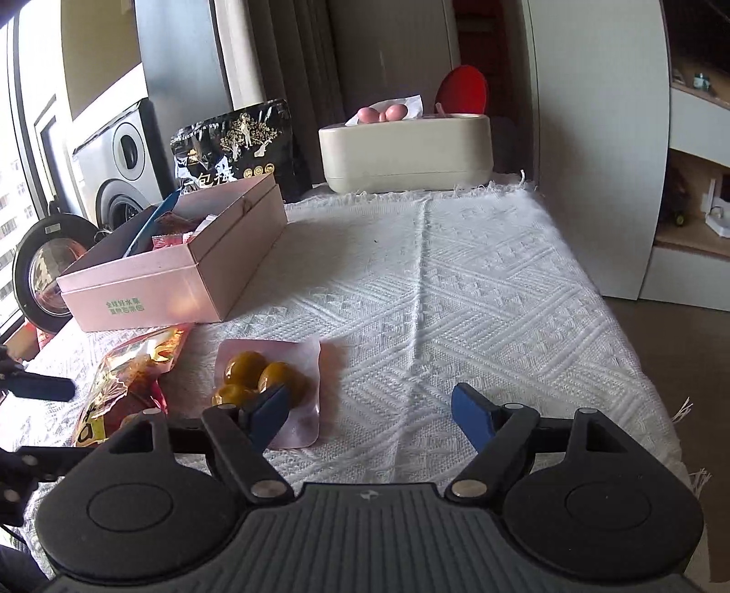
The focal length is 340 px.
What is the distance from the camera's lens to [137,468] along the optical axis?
52mm

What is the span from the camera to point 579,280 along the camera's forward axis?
0.731 ft

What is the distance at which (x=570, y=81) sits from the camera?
658mm

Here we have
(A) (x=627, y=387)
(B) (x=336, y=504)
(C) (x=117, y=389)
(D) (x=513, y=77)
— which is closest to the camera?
(B) (x=336, y=504)

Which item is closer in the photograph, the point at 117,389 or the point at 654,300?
the point at 117,389

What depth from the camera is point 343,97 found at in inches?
30.54

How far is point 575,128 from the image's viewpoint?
73.1 cm

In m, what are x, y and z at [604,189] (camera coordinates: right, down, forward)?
(0.702, -0.354, 0.793)

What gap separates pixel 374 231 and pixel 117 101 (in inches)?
40.61

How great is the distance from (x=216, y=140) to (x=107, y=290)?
0.335m

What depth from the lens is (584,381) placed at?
0.494ft

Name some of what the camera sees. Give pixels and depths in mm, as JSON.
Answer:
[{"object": "washing machine", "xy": [114, 160], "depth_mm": 769}, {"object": "cream container", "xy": [406, 151], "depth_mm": 404}]

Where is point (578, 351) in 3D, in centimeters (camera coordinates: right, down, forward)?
(12.1, 2.5, 16.9)

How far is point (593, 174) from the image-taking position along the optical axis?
784mm

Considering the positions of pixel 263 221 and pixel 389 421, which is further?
pixel 263 221

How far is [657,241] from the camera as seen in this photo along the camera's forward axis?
0.801 m

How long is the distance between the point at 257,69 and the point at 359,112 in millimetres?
247

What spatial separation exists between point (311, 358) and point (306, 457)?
68 millimetres
